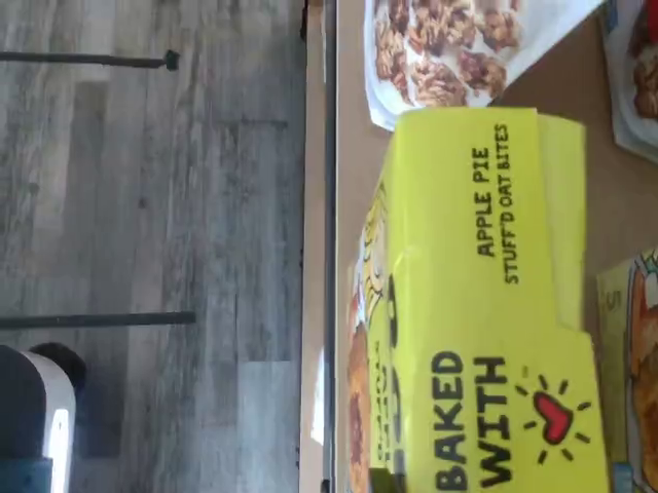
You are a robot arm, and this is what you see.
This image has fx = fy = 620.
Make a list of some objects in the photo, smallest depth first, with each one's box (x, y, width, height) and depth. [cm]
white snack bag: [364, 0, 238, 130], 26.1 cm
yellow food box: [597, 250, 61, 243], 27.6 cm
white snack bag: [604, 0, 54, 162], 31.4 cm

